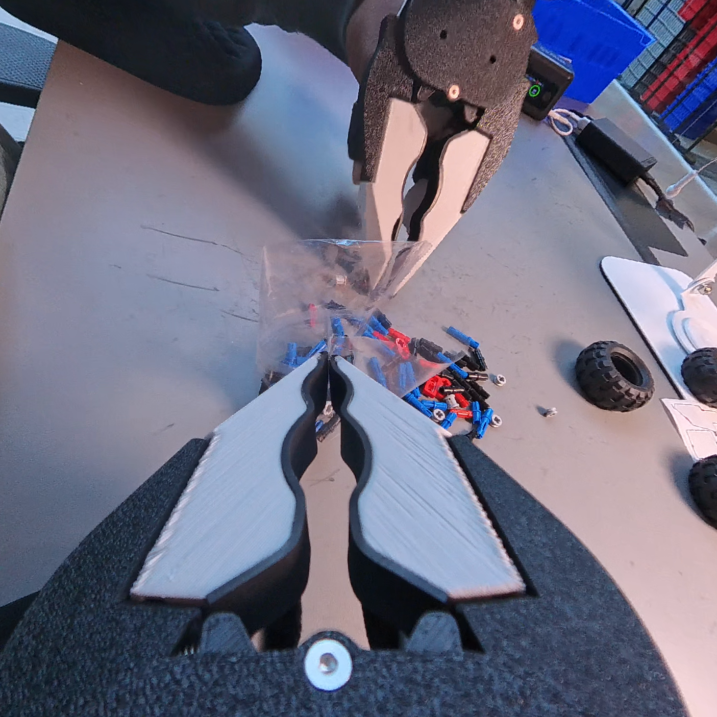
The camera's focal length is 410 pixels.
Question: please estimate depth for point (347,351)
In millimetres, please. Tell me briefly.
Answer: I'd estimate 178 millimetres.

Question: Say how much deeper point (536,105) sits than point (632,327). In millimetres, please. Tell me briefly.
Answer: Around 209 millimetres, I think.

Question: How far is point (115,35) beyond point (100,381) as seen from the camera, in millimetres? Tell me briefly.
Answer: Roughly 127 millimetres.

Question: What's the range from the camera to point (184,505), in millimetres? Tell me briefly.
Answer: Looks like 74 millimetres.

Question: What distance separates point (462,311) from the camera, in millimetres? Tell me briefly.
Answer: The depth is 317 millimetres.

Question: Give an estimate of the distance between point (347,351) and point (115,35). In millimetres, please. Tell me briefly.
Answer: Around 305 millimetres, point to point.

